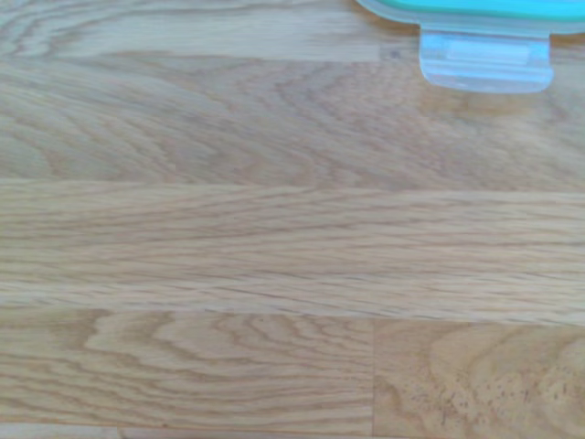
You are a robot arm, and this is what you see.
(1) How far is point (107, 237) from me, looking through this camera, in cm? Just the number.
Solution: 21.6
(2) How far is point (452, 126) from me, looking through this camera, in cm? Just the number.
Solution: 21.6
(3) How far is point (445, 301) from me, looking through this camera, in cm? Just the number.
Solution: 21.0
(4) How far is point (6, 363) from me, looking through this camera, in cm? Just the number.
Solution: 21.3
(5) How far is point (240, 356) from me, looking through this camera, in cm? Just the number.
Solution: 21.0
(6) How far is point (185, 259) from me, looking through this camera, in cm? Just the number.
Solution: 21.4
